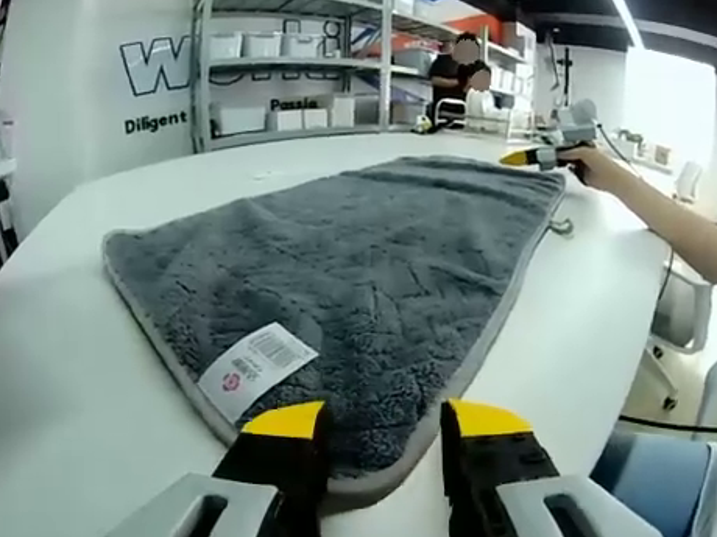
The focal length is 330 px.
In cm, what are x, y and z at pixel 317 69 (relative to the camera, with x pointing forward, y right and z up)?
(272.0, -42.5, 188.9)

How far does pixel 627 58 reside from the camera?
3.550 m

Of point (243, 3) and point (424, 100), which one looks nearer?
point (243, 3)

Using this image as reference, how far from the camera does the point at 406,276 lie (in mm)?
232

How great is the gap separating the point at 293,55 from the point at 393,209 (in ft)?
8.067

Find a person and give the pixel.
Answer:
(463, 66)

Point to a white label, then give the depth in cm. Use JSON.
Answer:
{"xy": [256, 363], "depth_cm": 14.4}

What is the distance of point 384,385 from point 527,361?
8.3 cm

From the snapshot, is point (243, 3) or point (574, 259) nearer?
point (574, 259)

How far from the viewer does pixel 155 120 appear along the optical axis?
2076mm

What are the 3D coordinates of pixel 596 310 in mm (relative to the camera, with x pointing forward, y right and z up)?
(196, 174, -33)

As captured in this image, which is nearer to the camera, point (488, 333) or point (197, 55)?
point (488, 333)

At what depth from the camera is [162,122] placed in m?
2.124

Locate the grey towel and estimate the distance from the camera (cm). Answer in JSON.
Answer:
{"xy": [346, 276], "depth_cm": 23.3}

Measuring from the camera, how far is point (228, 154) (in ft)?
2.929

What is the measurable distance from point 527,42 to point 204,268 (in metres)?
5.822

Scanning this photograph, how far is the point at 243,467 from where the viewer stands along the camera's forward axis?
73mm

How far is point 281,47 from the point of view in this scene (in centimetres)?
210.8

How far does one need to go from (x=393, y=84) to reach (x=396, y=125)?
0.658 meters

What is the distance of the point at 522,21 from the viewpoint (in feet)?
12.616
